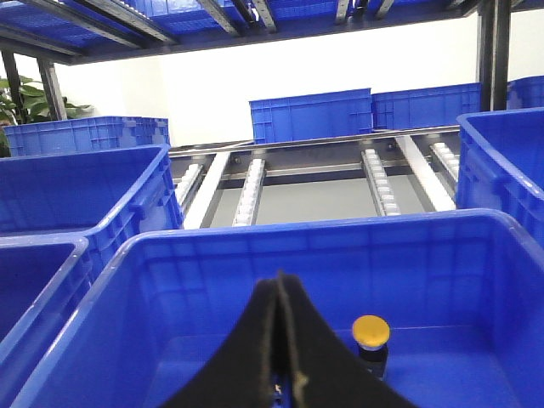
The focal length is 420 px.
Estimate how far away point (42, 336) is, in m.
0.397
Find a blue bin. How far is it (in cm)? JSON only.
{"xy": [49, 259], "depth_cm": 51.0}
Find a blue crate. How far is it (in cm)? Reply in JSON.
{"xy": [461, 299], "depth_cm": 49.2}
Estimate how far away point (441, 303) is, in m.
0.497
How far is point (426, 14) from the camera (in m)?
1.741
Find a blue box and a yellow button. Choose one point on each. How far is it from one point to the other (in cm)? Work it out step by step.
Blue box: pixel (335, 114), depth ≈ 140.0 cm
Yellow button: pixel (371, 331), depth ≈ 42.8 cm
Offset across the image ≈ 42.3 cm
Depth offset = 140.0 - 42.8 = 97.2 cm
Straight-line distance = √(offset across the image² + depth offset²) = √(42.3² + 97.2²) = 106.0 cm
